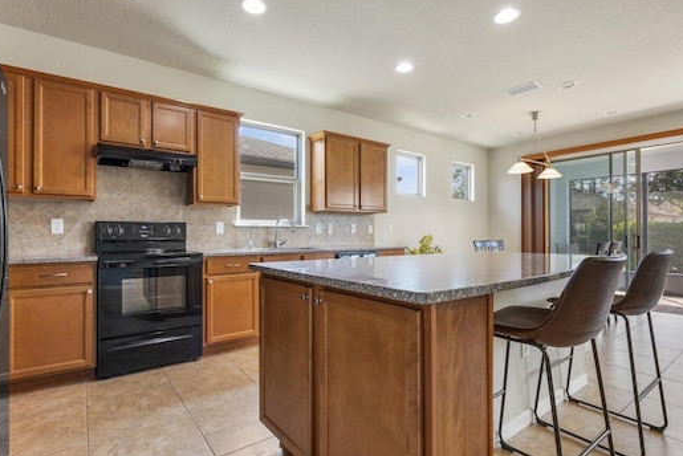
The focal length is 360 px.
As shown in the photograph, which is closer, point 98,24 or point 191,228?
point 98,24

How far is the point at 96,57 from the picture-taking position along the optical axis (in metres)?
3.19

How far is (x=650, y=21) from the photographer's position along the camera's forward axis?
114 inches

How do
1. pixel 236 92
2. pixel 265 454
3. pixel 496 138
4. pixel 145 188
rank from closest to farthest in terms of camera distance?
pixel 265 454 → pixel 145 188 → pixel 236 92 → pixel 496 138

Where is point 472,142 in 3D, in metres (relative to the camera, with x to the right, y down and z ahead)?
(2.41, -1.57, 6.71)

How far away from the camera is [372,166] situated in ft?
15.9

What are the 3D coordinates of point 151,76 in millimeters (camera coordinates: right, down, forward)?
(-1871, -1490, 3475)

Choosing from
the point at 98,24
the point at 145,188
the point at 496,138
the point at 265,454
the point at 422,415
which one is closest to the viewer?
the point at 422,415

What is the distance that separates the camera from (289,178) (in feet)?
14.7

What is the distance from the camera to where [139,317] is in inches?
111

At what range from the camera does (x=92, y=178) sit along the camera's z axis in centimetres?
287

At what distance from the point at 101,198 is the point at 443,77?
360 cm

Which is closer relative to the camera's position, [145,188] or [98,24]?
[98,24]

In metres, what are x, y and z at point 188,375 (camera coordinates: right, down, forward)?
(-1.20, 1.16, 2.76)

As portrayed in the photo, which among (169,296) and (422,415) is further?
(169,296)

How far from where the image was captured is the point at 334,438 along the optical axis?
1.34 m

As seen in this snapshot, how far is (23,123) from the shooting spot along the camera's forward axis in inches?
102

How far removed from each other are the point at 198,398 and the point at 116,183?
6.85 feet

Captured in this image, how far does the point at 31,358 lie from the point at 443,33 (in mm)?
3986

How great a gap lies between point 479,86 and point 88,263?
4.23 m

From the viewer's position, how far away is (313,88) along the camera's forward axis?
13.6 feet

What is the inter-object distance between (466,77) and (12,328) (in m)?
4.51

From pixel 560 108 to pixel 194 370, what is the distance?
531 centimetres
